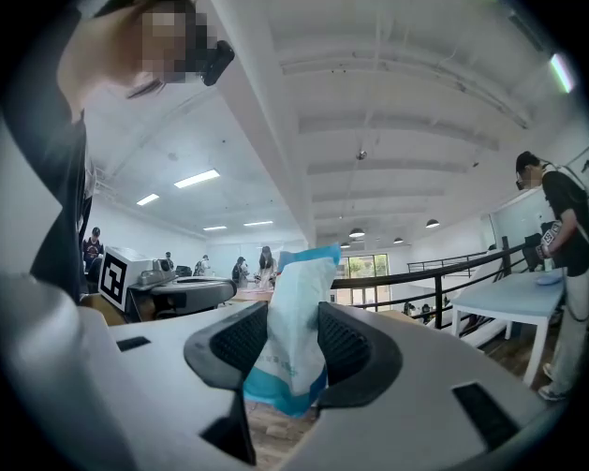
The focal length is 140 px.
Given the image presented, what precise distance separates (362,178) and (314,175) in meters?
1.552

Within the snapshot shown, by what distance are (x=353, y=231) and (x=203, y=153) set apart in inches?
190.57

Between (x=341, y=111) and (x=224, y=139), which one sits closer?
(x=341, y=111)

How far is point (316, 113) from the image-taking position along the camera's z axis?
204.2 centimetres

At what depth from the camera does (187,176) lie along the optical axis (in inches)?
136.21

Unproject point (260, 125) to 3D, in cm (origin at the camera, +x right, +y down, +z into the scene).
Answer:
(-27.1, -88.3, 94.1)

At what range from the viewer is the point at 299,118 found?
214.9 centimetres

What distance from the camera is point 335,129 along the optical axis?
2193 millimetres

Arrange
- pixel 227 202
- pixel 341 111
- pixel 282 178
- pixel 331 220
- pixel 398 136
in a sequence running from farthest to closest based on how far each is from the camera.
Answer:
pixel 331 220 > pixel 227 202 > pixel 398 136 > pixel 341 111 > pixel 282 178

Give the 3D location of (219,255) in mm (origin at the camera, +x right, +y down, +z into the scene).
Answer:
(-3756, 995, 6596)

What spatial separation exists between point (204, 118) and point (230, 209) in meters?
4.325

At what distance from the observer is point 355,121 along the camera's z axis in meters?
2.096

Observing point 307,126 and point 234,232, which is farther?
point 234,232

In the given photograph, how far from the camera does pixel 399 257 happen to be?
713.6cm

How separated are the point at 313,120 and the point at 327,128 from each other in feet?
1.021

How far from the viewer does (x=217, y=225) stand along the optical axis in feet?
21.348

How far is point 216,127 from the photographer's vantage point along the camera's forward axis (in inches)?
84.92
